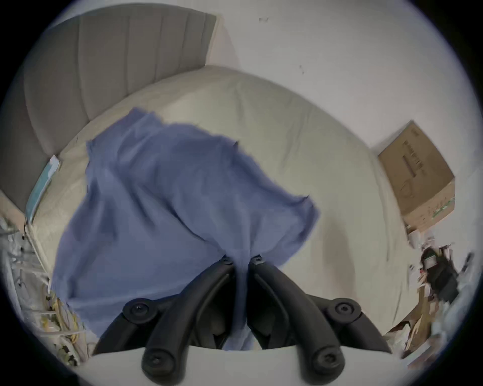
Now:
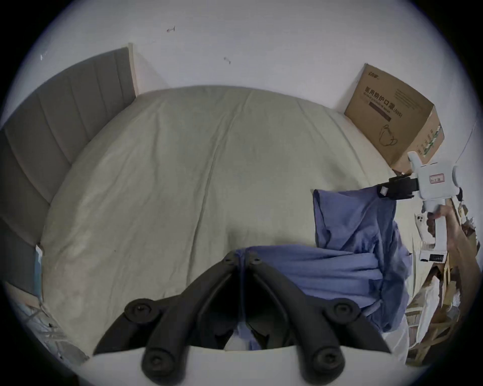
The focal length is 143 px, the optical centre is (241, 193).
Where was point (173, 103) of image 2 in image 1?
[249, 87]
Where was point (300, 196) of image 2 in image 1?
[347, 208]
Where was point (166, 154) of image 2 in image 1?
[252, 130]
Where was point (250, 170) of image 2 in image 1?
[318, 173]
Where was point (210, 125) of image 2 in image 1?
[287, 123]
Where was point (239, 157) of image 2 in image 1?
[311, 160]
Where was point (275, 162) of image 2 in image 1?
[333, 175]
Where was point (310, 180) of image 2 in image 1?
[353, 199]
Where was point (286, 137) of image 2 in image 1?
[340, 159]
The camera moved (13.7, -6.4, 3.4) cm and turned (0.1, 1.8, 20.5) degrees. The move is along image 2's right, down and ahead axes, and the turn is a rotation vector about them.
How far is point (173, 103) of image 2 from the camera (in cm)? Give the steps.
Match in image 1: (249, 87)
Lens distortion: too large to triangulate
Depth by eye: about 48.6 cm
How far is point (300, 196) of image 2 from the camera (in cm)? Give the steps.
Match in image 1: (347, 208)
Lens distortion: too large to triangulate
Depth by eye: about 27.9 cm
